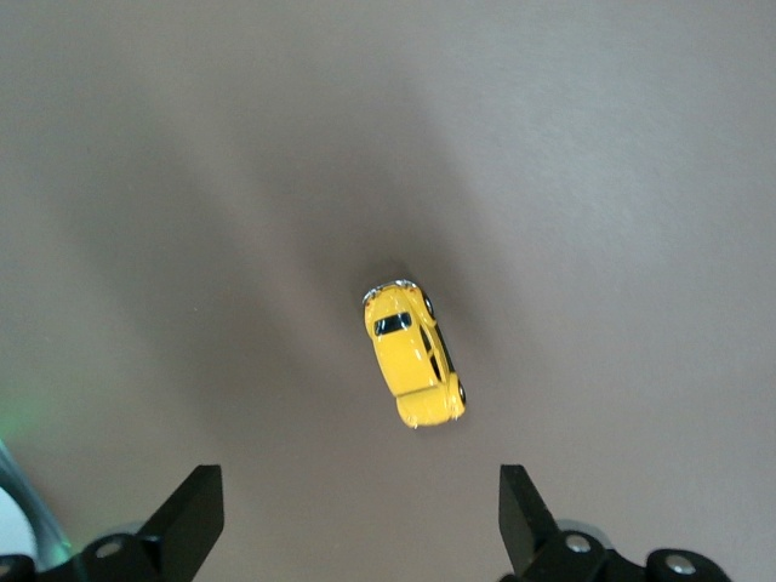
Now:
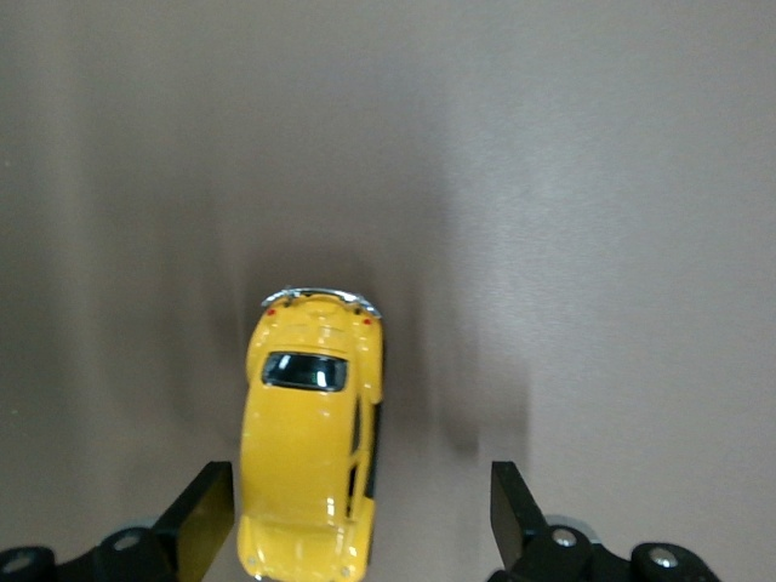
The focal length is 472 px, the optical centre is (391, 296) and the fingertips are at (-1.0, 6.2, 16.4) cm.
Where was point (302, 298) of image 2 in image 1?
[379, 292]
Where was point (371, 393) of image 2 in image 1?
[427, 322]
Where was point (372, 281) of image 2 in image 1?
[408, 269]
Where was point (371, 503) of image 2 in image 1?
[454, 374]
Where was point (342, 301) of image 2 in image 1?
[397, 285]
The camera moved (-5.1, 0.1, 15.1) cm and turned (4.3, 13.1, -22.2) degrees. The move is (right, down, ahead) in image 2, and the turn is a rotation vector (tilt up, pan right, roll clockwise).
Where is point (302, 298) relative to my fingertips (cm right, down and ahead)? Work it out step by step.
In image 1: (379, 292)
Lens distortion: small
Corrected for the turn = (379, 292) rotated by (-4.3, -13.1, 22.2) degrees = (267, 302)
Parallax in x = 267 - 302 = -35 px
Pixels from centre = 267 - 391 = -124 px
Depth = (focal length * move right - pixels from centre * move ahead) / parallax = (472 * (-5.1) - (-124) * 15.1) / (-35) = (-2407.2 - (-1872.4)) / (-35) = -534.8 / (-35) = 15.3 cm
Right of the camera = (x - centre x) * depth / focal length = (302 - 391) * 15.3 / 472 = -2.9 cm
Down from the camera = (y - centre y) * depth / focal length = (298 - 296) * 15.3 / 472 = 0.1 cm
Offset = (right, down, depth) - fingertips = (-2.9, 0.1, 15.3) - (-1.0, 6.2, 16.4) = (-1.9, -6.1, -1.1) cm
Would closing now pinch that exact spot? no
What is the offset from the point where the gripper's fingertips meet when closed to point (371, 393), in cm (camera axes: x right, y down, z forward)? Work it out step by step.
In image 1: (427, 322)
Lens distortion: small
Corrected for the turn = (427, 322) rotated by (-4.3, -13.1, 22.2) degrees = (301, 348)
Parallax in x = 301 - 371 = -70 px
Pixels from centre = 301 - 391 = -90 px
Depth = (focal length * move right - pixels from centre * move ahead) / parallax = (472 * (-5.1) - (-90) * 15.1) / (-70) = (-2407.2 - (-1359)) / (-70) = -1048.2 / (-70) = 15.0 cm
Right of the camera = (x - centre x) * depth / focal length = (371 - 391) * 15.0 / 472 = -0.6 cm
Down from the camera = (y - centre y) * depth / focal length = (393 - 296) * 15.0 / 472 = 3.1 cm
Offset = (right, down, depth) - fingertips = (-0.6, 3.1, 15.0) - (-1.0, 6.2, 16.4) = (0.4, -3.1, -1.4) cm
Would closing now pinch that exact spot? no
